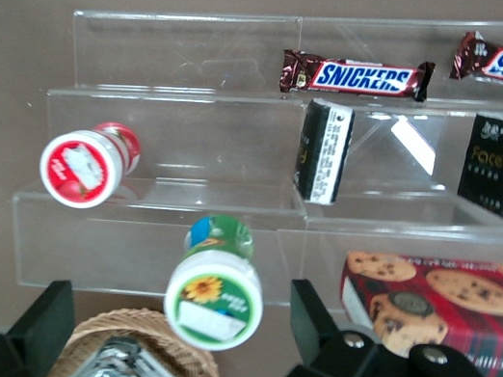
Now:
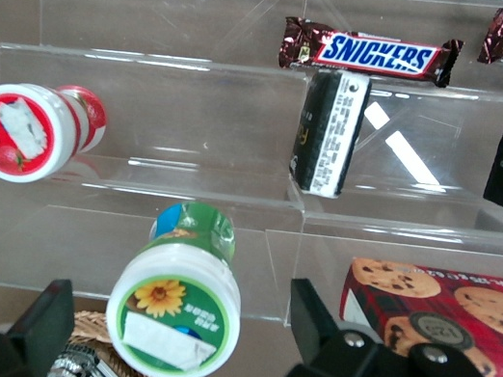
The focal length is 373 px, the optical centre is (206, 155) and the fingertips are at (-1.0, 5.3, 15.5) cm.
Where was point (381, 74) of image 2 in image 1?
[367, 94]
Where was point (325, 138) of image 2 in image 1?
[320, 158]
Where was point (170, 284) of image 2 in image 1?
[210, 280]
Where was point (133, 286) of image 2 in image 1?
[183, 283]
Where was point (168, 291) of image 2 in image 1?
[209, 285]
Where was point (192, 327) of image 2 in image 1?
[227, 309]
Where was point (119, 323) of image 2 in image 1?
[175, 310]
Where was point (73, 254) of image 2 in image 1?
[122, 260]
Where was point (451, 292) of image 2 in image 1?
[424, 275]
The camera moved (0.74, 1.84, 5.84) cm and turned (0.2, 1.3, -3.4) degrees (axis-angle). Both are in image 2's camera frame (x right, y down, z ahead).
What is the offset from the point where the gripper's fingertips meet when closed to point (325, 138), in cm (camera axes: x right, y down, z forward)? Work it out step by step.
Same point in image 1: (320, 158)
Lens distortion: small
With the camera's turn undone = (320, 158) rotated by (-0.2, -1.3, 3.4) degrees = (310, 166)
Parallax in y = 166 - 138 = 28 px
Pixels from centre = 166 - 155 = 11 px
Depth = (focal length * move down - pixels from centre * move ahead) / parallax = (373 * 1.84 - 11 * 5.84) / 28 = (686.32 - 64.24) / 28 = 622.08 / 28 = 22.2 cm
Right of the camera = (x - centre x) * depth / focal length = (325 - 206) * 22.2 / 373 = 7.1 cm
Down from the camera = (y - centre y) * depth / focal length = (138 - 155) * 22.2 / 373 = -1.0 cm
From the fingertips = (right, down, depth) - fingertips = (7.1, -1.0, 22.2) - (-1.0, 5.3, 15.5) = (8.1, -6.3, 6.7) cm
Between the fingers? no
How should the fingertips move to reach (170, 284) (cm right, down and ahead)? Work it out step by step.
Same point in image 1: (210, 280)
Lens distortion: small
With the camera's turn undone = (210, 280) rotated by (-0.2, -1.3, 3.4) degrees = (194, 281)
Parallax in x = 194 - 170 = 24 px
Pixels from centre = 194 - 206 = -12 px
Depth = (focal length * move right - pixels from centre * move ahead) / parallax = (373 * 0.74 - (-12) * 5.84) / 24 = (276.02 - (-70.08)) / 24 = 346.1 / 24 = 14.4 cm
Right of the camera = (x - centre x) * depth / focal length = (170 - 206) * 14.4 / 373 = -1.4 cm
Down from the camera = (y - centre y) * depth / focal length = (284 - 155) * 14.4 / 373 = 5.0 cm
From the fingertips = (right, down, depth) - fingertips = (-1.4, 5.0, 14.4) - (-1.0, 5.3, 15.5) = (-0.4, -0.3, -1.1) cm
Between the fingers? yes
